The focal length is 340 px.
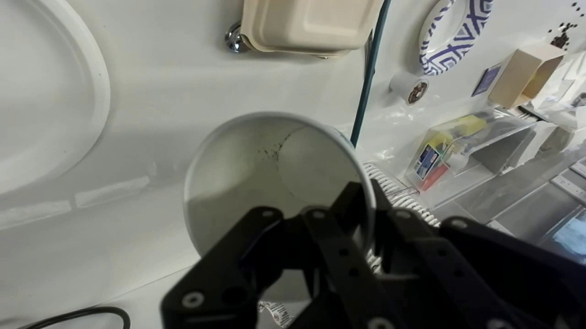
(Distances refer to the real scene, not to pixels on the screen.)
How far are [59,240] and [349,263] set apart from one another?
1.343 ft

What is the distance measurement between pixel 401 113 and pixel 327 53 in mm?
332

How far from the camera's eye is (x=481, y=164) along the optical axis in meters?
0.99

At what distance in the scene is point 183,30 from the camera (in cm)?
31.3

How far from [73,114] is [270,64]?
0.21 meters

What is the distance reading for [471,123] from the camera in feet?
2.72

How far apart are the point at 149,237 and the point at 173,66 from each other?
0.831 ft

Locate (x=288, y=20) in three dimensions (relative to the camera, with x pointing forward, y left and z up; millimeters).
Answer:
(283, 6, 123)

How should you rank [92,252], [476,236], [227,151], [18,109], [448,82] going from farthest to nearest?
[448,82] > [92,252] > [18,109] > [227,151] > [476,236]

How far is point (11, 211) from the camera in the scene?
12.96 inches

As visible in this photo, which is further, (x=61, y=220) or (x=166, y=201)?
(x=166, y=201)

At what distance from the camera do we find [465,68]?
2.236ft

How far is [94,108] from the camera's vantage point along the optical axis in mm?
299

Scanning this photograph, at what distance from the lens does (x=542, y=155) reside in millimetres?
1145

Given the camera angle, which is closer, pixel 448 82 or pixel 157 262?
pixel 157 262

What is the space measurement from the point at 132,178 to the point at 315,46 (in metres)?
0.25

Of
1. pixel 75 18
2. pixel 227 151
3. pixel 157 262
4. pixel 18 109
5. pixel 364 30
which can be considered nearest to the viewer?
pixel 227 151

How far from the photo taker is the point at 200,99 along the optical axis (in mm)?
371

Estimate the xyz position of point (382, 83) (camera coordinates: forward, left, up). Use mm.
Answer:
(550, -142, 135)

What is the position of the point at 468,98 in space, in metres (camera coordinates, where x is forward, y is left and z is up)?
(0.787, -0.404, 0.157)

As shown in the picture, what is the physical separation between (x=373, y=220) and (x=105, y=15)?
0.27 metres

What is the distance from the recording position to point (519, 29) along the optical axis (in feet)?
2.30

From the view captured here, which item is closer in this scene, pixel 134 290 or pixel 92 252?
pixel 92 252
